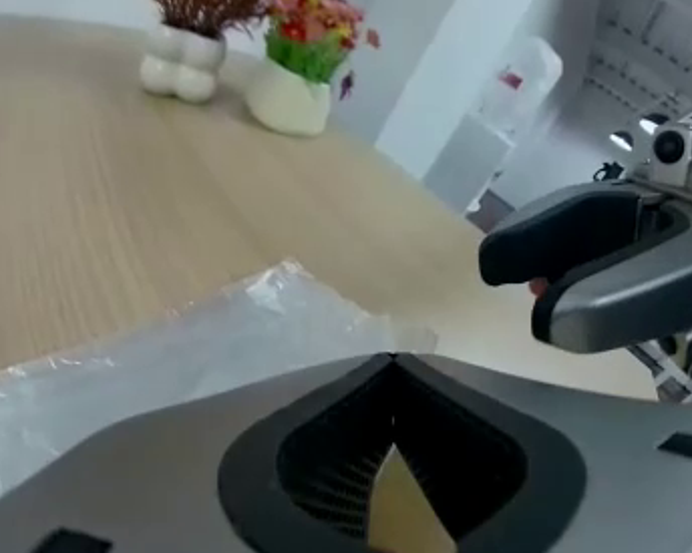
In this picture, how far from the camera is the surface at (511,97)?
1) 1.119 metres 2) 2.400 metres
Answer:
1
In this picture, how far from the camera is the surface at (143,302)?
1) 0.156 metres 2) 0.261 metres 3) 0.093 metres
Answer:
1
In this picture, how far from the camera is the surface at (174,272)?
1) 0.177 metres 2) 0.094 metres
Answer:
1
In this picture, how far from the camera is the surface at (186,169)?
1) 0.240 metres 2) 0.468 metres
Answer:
1
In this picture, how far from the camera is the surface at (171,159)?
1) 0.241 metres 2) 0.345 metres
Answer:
1
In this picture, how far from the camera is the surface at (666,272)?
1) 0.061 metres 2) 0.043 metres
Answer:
1
